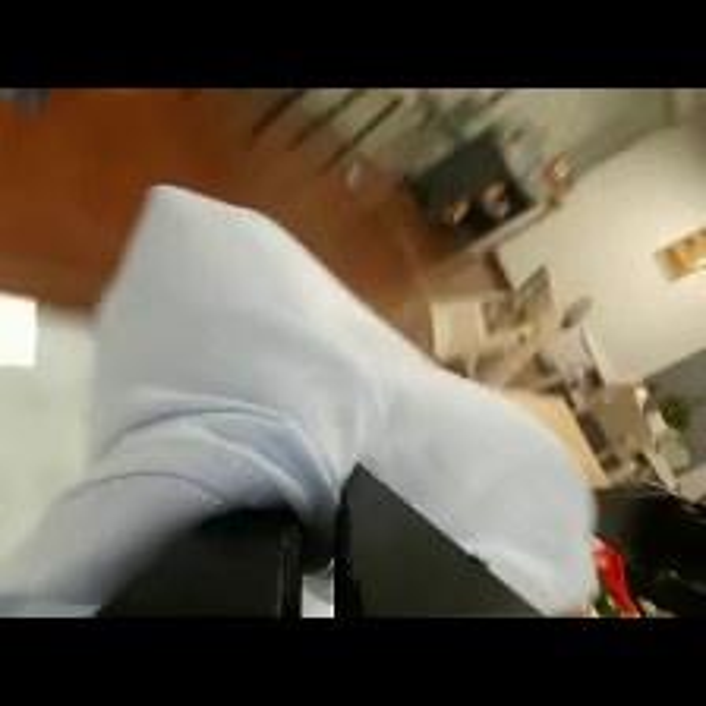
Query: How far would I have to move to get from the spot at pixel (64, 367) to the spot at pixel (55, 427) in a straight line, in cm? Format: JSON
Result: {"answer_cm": 6.4}
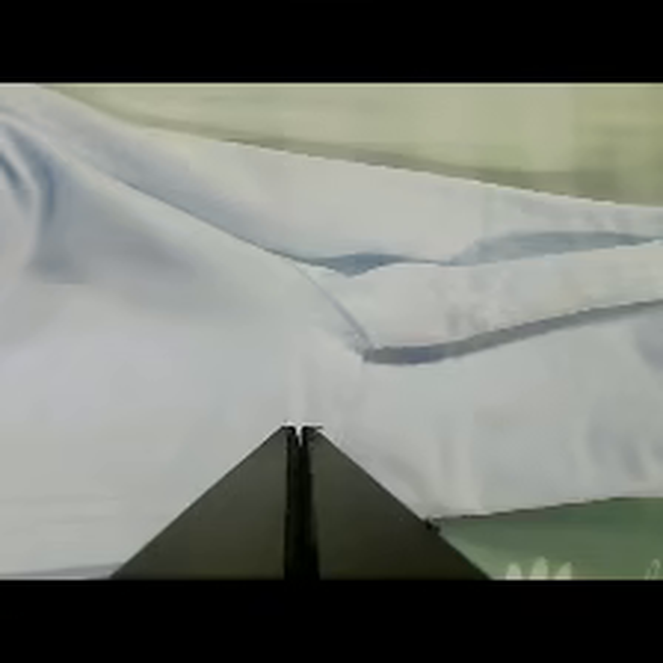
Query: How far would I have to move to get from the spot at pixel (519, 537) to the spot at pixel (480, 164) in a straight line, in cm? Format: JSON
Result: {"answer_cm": 19.8}
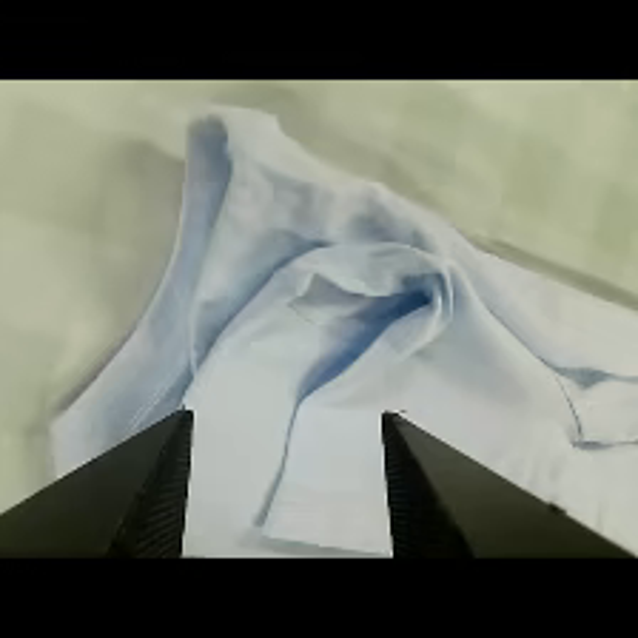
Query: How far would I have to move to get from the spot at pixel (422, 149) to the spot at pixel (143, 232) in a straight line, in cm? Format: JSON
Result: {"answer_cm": 14.1}
